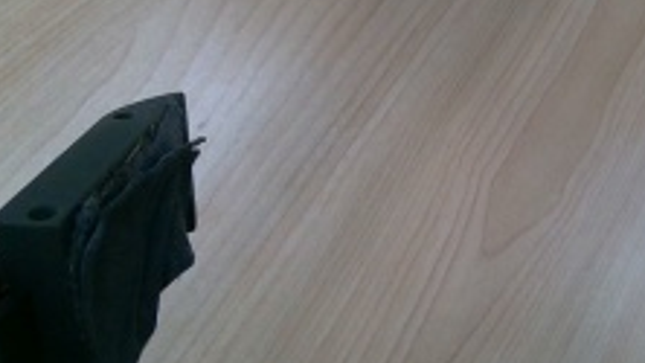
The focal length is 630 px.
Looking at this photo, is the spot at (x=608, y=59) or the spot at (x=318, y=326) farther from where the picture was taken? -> The spot at (x=608, y=59)
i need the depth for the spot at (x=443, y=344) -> 188 millimetres
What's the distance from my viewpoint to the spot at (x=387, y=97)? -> 205 millimetres
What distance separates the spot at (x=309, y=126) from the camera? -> 200 millimetres
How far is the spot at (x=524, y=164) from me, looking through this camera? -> 205 millimetres
